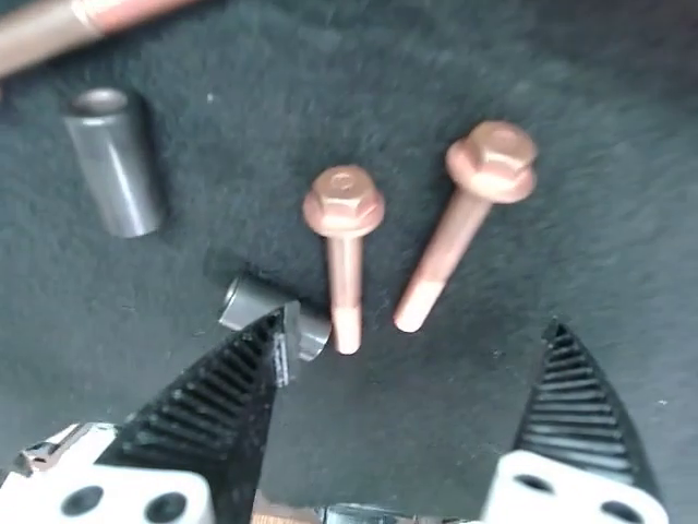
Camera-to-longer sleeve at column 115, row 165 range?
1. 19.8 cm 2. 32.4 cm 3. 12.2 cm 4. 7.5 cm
3
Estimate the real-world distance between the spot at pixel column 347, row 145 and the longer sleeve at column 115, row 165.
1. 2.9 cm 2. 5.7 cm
2
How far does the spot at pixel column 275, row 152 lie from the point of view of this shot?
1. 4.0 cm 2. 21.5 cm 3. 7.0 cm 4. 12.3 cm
4
